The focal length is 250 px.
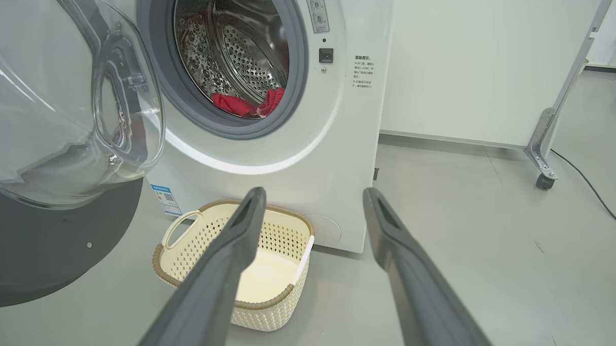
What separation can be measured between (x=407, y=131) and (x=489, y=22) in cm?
41.8

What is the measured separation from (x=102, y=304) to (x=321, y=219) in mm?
538

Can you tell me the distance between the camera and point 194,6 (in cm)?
70.5

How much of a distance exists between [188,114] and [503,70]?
38.82 inches

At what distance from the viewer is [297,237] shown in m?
0.576

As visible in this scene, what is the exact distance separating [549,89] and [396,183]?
59.3 centimetres

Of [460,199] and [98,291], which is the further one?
[460,199]

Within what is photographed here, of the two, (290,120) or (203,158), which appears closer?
(290,120)

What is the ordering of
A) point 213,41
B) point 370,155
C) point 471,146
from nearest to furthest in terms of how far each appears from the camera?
point 370,155, point 213,41, point 471,146

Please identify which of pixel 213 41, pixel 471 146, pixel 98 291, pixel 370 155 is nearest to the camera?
pixel 370 155

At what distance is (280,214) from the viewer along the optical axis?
56.6 centimetres

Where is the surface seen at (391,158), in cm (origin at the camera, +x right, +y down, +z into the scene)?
(34.9, -6.1, 105.1)

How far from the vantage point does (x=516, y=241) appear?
2.138ft

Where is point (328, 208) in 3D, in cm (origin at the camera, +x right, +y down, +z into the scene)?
(4.3, 7.9, 54.3)

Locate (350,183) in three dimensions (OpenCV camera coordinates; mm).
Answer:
(84, 21, 493)

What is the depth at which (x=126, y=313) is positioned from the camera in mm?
499

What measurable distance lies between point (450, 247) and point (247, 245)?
70.7cm

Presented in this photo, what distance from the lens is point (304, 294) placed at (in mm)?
542

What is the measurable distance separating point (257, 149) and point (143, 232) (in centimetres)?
48.1

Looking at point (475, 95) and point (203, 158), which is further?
point (475, 95)

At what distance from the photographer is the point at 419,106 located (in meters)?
0.968

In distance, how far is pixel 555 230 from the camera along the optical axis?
67.7 centimetres

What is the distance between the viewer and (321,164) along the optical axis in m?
0.486
